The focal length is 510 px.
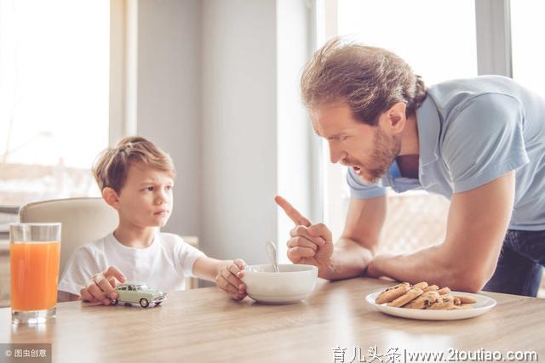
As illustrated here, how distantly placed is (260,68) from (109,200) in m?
1.33

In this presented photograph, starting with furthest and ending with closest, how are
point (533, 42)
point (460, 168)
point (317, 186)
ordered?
point (317, 186), point (533, 42), point (460, 168)

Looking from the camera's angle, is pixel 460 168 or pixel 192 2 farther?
pixel 192 2

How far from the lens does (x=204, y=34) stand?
306 centimetres

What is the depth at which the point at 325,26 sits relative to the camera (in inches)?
104

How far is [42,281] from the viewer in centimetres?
76

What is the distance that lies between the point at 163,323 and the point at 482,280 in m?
0.66

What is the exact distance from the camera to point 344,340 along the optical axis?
648 mm

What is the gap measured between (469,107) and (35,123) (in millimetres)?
2339

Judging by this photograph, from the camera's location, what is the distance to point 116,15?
2.92 metres

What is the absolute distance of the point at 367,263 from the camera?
131 centimetres

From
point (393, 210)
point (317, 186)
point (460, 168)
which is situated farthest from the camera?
point (393, 210)

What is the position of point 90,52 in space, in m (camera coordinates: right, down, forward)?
(-1.04, -0.74, 2.88)

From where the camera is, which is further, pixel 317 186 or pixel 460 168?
pixel 317 186

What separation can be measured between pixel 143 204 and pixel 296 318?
863mm

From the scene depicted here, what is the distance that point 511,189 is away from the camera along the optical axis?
107cm

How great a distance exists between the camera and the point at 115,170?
158 centimetres

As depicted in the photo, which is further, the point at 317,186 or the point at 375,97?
the point at 317,186

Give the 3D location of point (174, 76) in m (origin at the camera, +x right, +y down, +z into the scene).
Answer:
(-0.58, -0.62, 2.96)

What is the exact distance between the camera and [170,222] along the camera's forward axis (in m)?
2.88

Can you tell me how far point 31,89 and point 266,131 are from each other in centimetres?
128

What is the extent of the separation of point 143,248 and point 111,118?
1552mm

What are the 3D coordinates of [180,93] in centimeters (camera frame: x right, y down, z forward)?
(-54, -52, 299)
